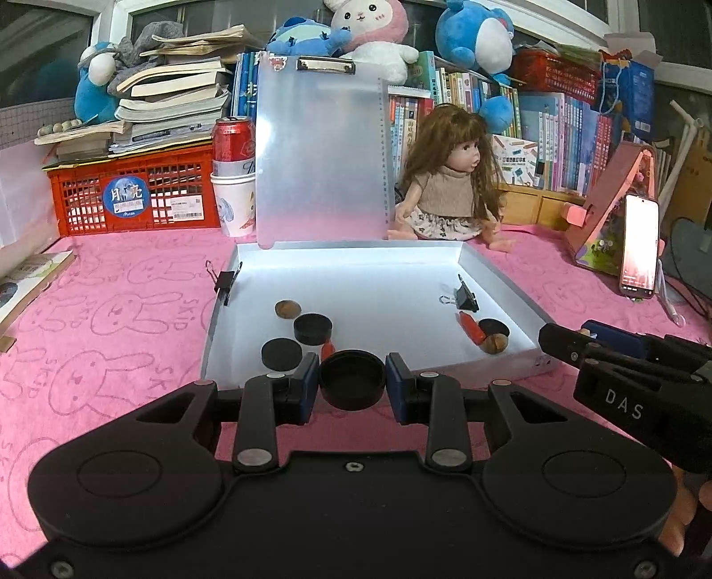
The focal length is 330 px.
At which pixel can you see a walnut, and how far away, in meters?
[287,308], 0.305 meters

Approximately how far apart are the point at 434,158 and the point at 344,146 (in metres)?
0.146

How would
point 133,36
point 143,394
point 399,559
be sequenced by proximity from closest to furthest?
point 399,559
point 143,394
point 133,36

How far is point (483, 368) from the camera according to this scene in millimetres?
230

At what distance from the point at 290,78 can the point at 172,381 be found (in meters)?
0.472

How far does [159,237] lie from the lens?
0.480m

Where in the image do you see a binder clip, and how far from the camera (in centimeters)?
[465, 297], 34.7 centimeters

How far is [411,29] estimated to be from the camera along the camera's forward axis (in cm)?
61.7

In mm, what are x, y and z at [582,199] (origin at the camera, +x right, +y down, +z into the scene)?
(544, -192, 635)

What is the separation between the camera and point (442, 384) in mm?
95

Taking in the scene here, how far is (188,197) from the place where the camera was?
50.5cm

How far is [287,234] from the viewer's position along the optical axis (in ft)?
1.609

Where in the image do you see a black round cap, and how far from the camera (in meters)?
[353, 379], 0.155 meters

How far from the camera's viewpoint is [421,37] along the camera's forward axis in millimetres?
621

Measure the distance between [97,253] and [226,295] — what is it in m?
0.319

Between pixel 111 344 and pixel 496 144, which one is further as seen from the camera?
pixel 496 144

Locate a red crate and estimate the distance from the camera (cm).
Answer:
(134,196), 48.7 cm

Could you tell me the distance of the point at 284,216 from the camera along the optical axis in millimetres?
489

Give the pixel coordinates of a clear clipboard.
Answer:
(321, 156)

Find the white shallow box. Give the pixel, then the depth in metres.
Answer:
[370,267], 0.411 metres

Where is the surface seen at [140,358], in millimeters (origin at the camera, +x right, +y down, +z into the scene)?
(-187, 69, 242)

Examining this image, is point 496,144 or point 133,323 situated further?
point 496,144

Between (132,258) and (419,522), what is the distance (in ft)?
1.642
